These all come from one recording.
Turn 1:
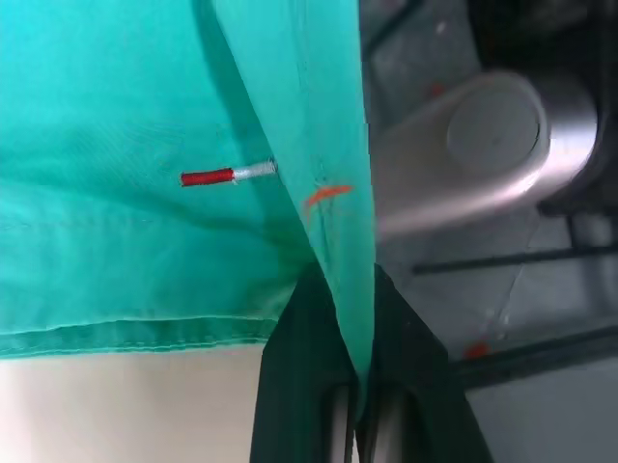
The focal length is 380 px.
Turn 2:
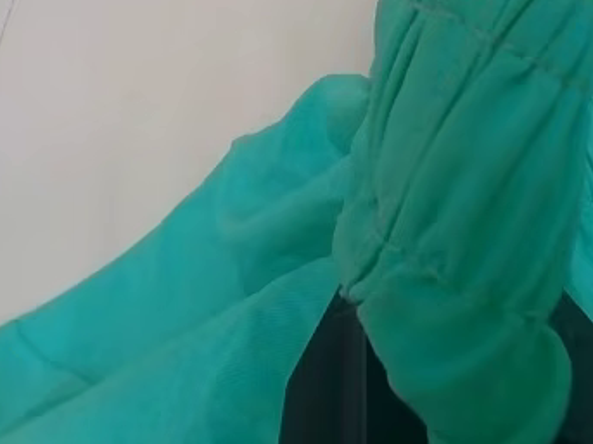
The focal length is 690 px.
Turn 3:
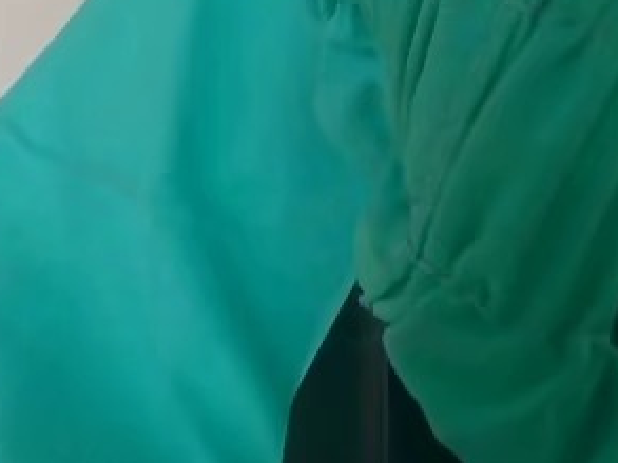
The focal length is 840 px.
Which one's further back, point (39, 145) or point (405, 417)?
point (39, 145)
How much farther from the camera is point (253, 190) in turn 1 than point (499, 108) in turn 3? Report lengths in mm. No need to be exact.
46 millimeters
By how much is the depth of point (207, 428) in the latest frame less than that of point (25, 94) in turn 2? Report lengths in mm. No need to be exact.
189 millimeters
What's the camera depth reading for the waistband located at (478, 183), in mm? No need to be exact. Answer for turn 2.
55 millimeters
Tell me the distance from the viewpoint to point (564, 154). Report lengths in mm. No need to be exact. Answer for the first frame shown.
244 millimeters
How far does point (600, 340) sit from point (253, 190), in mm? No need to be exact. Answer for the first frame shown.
954 millimeters
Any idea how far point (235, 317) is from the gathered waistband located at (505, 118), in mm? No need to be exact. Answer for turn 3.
58 millimeters
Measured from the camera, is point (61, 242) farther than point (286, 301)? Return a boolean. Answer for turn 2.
true
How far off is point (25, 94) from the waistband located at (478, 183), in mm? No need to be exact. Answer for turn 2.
274 millimeters
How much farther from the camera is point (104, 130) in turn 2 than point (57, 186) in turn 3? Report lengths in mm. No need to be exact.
139 millimeters
